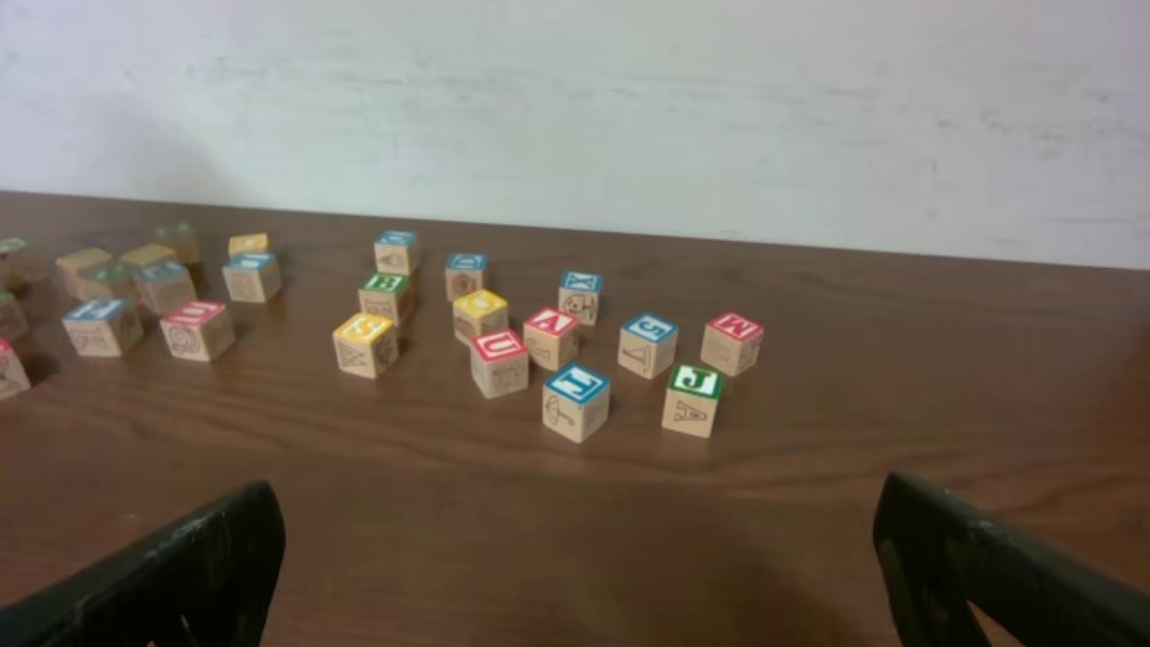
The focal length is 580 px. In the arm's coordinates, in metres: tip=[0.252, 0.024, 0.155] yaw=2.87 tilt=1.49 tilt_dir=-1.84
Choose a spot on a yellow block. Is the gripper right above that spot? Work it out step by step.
Yellow block: pixel (365, 326)
Where the gripper would land: below the picture
Offset right in the picture ≈ -0.137 m
Offset up in the picture ≈ 0.273 m
Picture right, in the arm's axes = (cos(yaw), sin(yaw)) = (cos(2.87), sin(2.87)) = (-0.963, 0.268)
Picture up, in the arm's axes = (-sin(yaw), cos(yaw)) = (-0.268, -0.963)
Move = offset right · picture right + offset up · picture up = -0.137 · (-0.963, 0.268) + 0.273 · (-0.268, -0.963) = (0.059, -0.300) m
New position = tip + move = (0.252, 0.024) + (0.059, -0.300) = (0.311, -0.276) m
Distance to move = √(0.059² + (-0.300)²) = 0.306 m
Lined up (within 0.02 m)? 0.306 ≥ 0.02, so no
